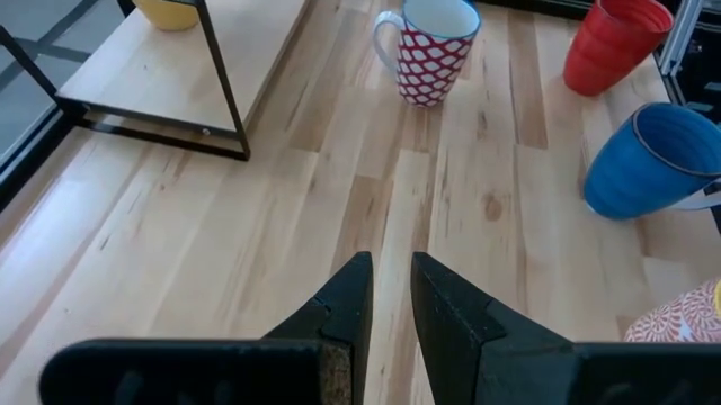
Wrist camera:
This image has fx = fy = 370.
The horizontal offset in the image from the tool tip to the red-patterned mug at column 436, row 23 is 72 mm to the right.
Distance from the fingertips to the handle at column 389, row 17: 366 mm.
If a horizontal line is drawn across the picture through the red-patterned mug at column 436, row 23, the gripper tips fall below it.
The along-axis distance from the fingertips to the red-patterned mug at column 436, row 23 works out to 361 mm.
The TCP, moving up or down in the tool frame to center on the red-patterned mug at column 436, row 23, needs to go 110 mm up.
